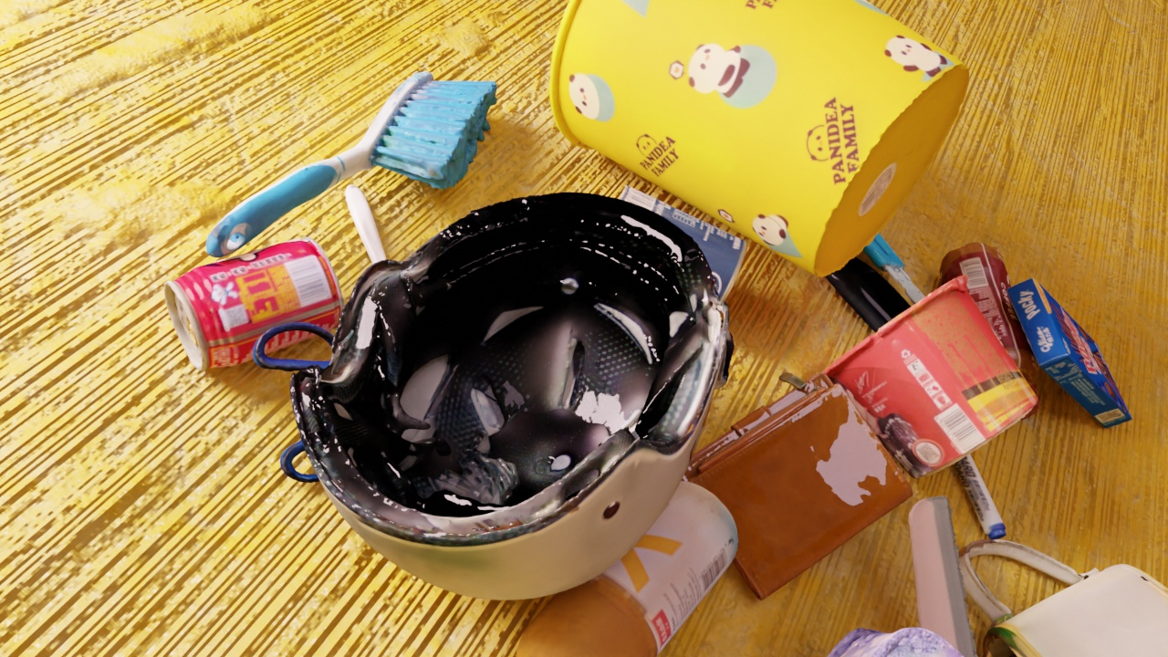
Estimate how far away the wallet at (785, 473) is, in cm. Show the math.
Opposite edges: (735, 563), (894, 459)
Actual size parallel to the image plane ≈ 13.1 cm
Size in pixels = √((894 - 735)² + (563 - 459)²) = 190 px
Focal length ≈ 840 px
Distance = focal length · actual size / size in pixels = 840 · 13.1 / 190 = 57.9 cm
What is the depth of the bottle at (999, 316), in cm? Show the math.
Opposite edges: (941, 261), (1035, 364)
Actual size parallel to the image plane ≈ 12.8 cm
Size in pixels = √((1035 - 941)² + (364 - 261)²) = 139 px
Distance = focal length · actual size / size in pixels = 840 · 12.8 / 139 = 77.4 cm
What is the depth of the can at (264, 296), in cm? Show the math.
Opposite edges: (174, 329), (335, 276)
Actual size parallel to the image plane ≈ 11.0 cm
Size in pixels = √((335 - 174)² + (329 - 276)²) = 169 px
Distance = focal length · actual size / size in pixels = 840 · 11.0 / 169 = 54.7 cm
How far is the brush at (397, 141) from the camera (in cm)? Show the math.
Opposite edges: (219, 256), (456, 82)
Actual size parallel to the image plane ≈ 22.3 cm
Size in pixels = √((456 - 219)² + (256 - 82)²) = 294 px
Distance = focal length · actual size / size in pixels = 840 · 22.3 / 294 = 63.7 cm
